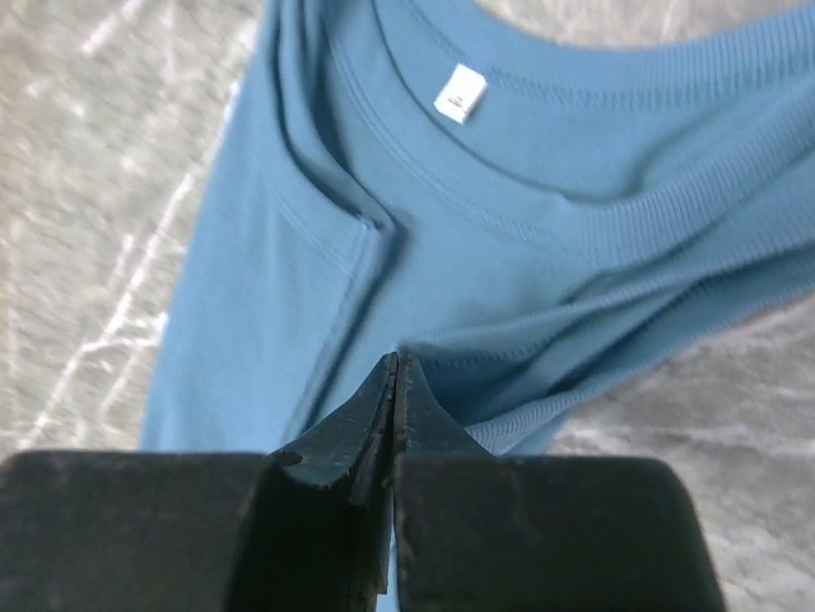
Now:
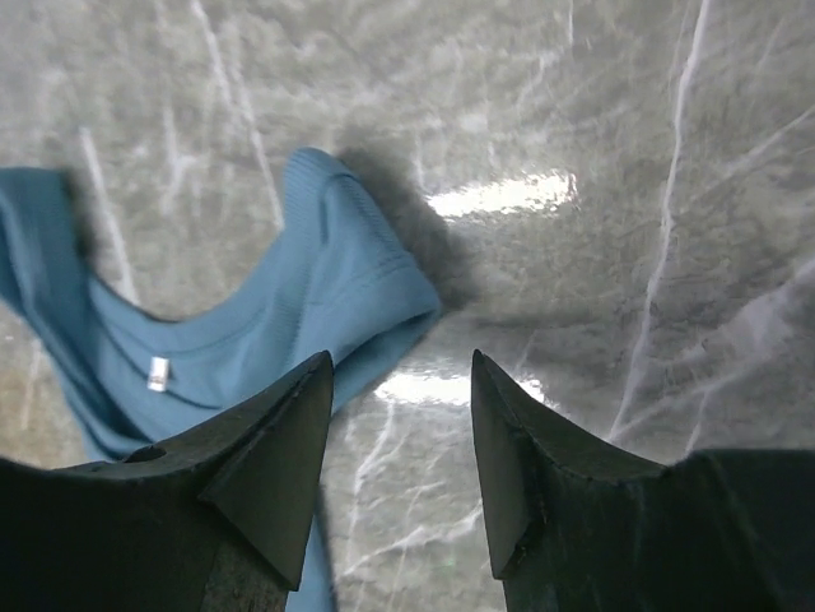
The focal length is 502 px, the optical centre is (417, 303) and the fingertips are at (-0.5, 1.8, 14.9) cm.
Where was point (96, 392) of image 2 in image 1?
[315, 61]
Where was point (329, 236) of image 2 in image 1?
out of view
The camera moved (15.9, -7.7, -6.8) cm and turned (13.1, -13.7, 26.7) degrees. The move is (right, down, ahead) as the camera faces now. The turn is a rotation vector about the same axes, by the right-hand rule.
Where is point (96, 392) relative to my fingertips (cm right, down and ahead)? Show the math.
Match in image 1: (315, 61)
Lens distortion: small
With the camera's turn undone = (315, 61) rotated by (-13.1, 13.7, -26.7) degrees = (373, 230)
Shift in x = 373 - 96 = 277 px
Pixels from centre = 373 - 417 = -44 px
Depth = (focal length * move right - pixels from centre * move ahead) / shift = (502 * 15.9 - (-44) * (-6.8)) / 277 = (7981.8 - 299.2) / 277 = 7682.6 / 277 = 27.7 cm
Right of the camera ≈ -18.0 cm
Down from the camera ≈ 4.9 cm
Offset = (right, down, depth) - fingertips = (-18.0, 4.9, 27.7) - (-0.5, 1.8, 14.9) = (-17.5, 3.1, 12.8) cm
Would closing now pinch that exact spot? no
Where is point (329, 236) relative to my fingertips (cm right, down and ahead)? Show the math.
Match in image 1: out of view, so can't triangulate
Estimated depth ≈ 16.9 cm
Right of the camera = (x - centre x) * depth / focal length = (329 - 417) * 16.9 / 502 = -3.0 cm
Down from the camera = (y - centre y) * depth / focal length = (236 - 303) * 16.9 / 502 = -2.3 cm
Offset = (right, down, depth) - fingertips = (-3.0, -2.3, 16.9) - (-0.5, 1.8, 14.9) = (-2.5, -4.1, 2.0) cm
Would closing now pinch that exact spot? no
